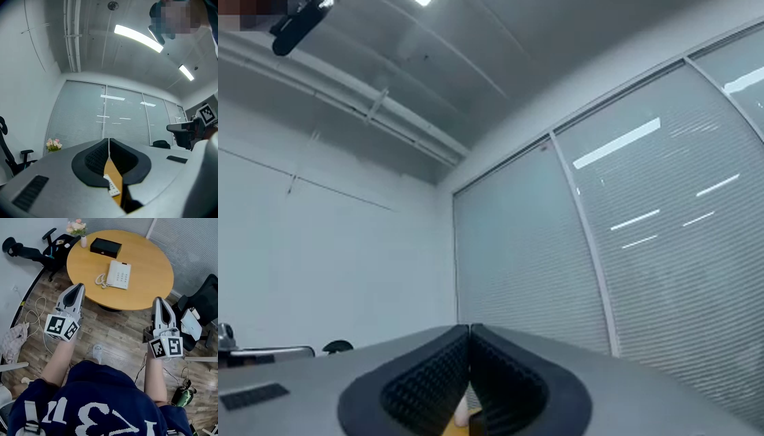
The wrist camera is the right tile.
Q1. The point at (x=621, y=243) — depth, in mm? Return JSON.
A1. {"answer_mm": 983}

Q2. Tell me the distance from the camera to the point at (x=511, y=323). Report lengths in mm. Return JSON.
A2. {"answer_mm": 1238}

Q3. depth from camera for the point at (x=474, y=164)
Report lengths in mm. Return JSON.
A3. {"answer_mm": 1979}

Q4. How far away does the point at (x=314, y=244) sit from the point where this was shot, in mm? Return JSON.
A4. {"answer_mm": 1127}

